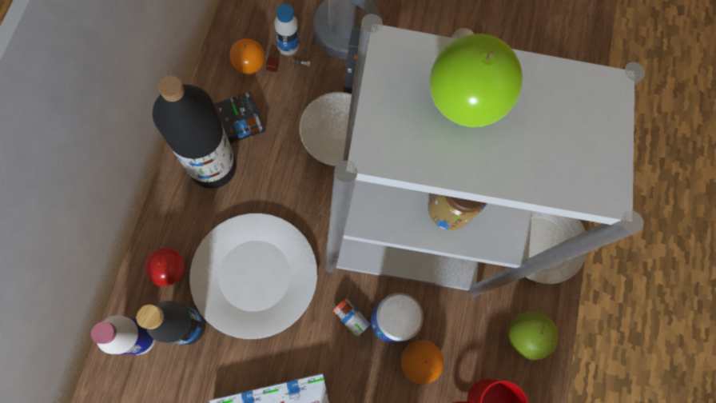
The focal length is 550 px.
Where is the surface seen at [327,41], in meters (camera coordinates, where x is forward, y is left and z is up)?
(1.068, 0.060, 0.312)

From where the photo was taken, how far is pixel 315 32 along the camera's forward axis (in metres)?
1.08

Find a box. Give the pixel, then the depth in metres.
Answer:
(240, 117), 1.017 metres

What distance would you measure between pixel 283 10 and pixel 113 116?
0.39 metres

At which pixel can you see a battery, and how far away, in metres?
(351, 317), 0.928 metres

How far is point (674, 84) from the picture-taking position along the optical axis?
2100mm

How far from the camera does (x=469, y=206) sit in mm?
641

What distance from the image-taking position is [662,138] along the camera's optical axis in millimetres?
2031

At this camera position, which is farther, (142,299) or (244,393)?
(142,299)

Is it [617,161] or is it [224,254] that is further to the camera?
[224,254]

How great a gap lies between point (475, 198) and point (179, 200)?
65.7 cm

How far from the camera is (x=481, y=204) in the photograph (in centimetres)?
64.3

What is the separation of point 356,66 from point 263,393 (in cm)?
55.6

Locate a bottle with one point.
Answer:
[172,322]

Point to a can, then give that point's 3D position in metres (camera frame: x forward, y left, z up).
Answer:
[397,318], at (0.857, -0.062, -0.183)

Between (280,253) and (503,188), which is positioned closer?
(503,188)

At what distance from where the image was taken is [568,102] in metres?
0.52

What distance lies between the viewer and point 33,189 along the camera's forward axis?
85.7 cm

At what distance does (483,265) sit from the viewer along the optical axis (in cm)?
100.3

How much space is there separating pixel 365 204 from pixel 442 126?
0.26 meters

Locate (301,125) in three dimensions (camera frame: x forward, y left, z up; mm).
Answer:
(1011, 104, 139)
